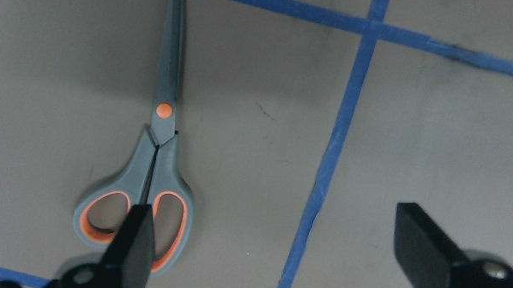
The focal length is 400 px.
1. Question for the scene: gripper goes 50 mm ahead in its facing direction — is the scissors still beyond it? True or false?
True
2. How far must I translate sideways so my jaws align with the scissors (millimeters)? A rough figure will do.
74 mm left
